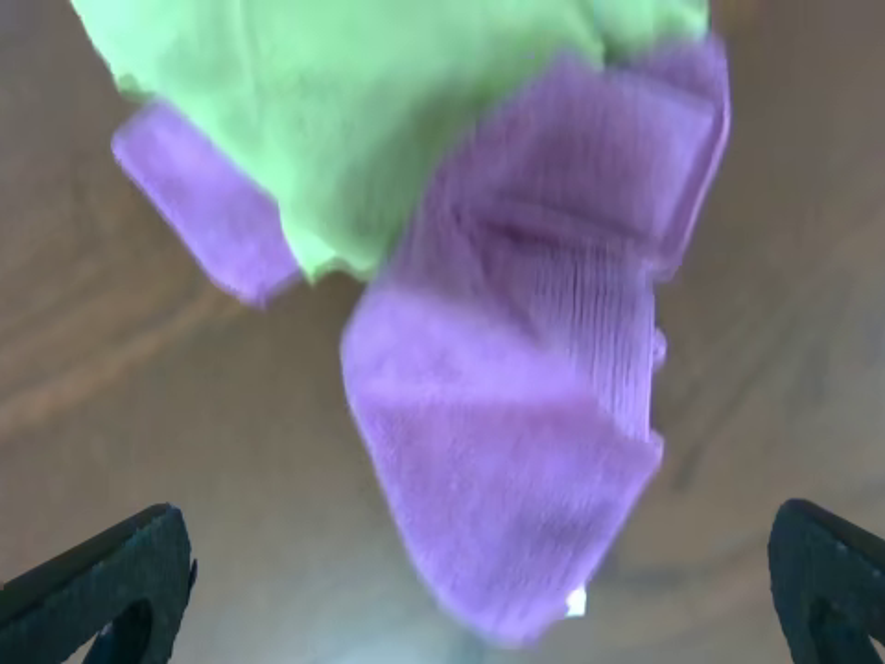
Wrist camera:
Input: Distance from the jaw tips to the purple cloth at (214, 205) along the approach axis in cm?
Output: 19.6 cm.
Input: Give the vertical distance between the gripper's pointing direction and the purple cloth at (214, 205) in the hand-mounted camera view. Measure in cm.
Output: Up by 1.0 cm.
Input: What's the sideways correction so the jaws line up with the purple cloth at (214, 205) in cm?
Output: Left by 11.7 cm.
